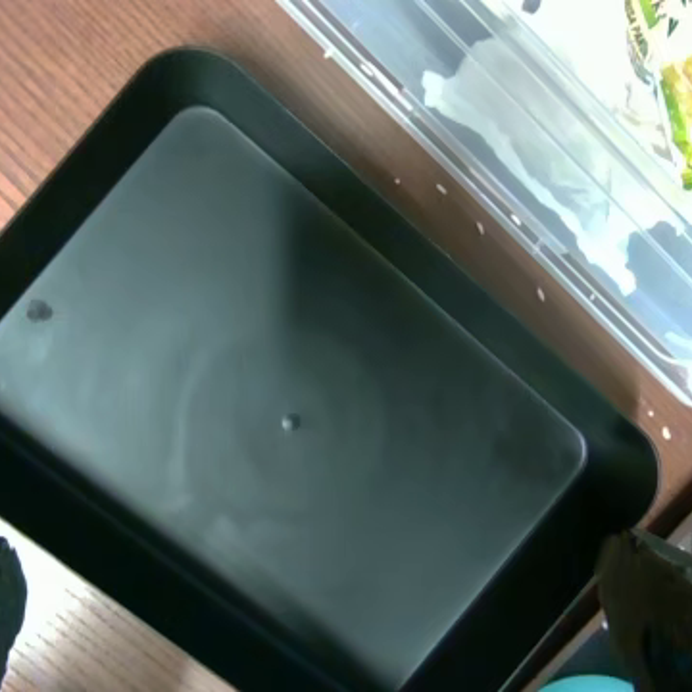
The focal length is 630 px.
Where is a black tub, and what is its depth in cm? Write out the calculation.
Position in the image: (266, 406)
Edge pixels: (20, 212), (530, 648)
Size in pixels = √((530 − 20)² + (648 − 212)²) = 671 px
Actual size ≈ 27.0 cm
Depth = focal length × actual size ÷ size in pixels = 630 × 27.0 ÷ 671 = 25.4 cm
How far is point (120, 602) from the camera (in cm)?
24.1
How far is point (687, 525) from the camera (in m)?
0.303
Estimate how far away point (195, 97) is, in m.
0.259
